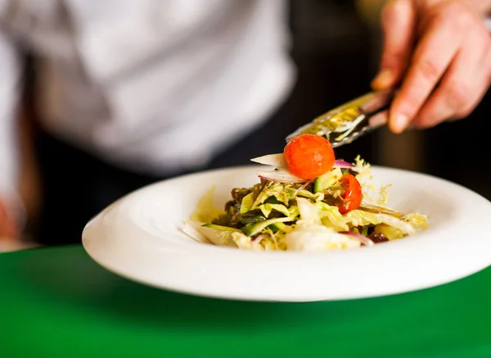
What's the grasp width for the red cherry tomato @ [308, 156]? 28 mm.
What's the grasp width for the red onion piece @ [280, 176]? 7 mm.
I want to know how far the red onion piece @ [280, 176] is from the metal serving tong @ [349, 119]. 88 mm.
